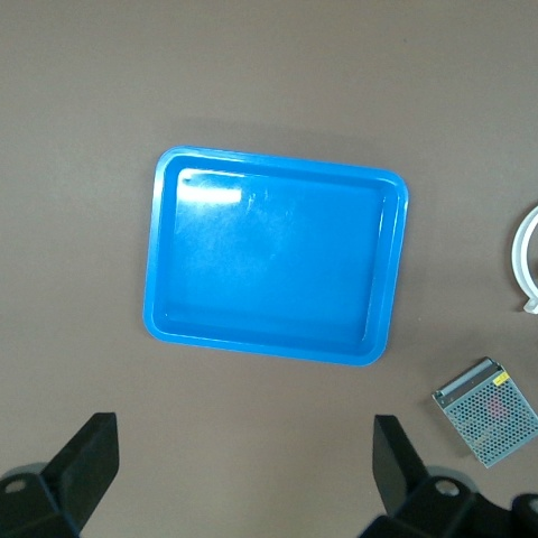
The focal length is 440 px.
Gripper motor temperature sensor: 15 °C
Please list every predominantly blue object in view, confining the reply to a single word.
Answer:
Tray
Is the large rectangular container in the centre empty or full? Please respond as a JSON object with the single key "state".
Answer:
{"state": "empty"}
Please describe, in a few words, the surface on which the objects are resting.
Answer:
A plain, greyish-brown surface
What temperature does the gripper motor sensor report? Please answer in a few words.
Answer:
15 °C
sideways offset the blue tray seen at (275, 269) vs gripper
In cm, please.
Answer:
That's 1.3 centimetres right.
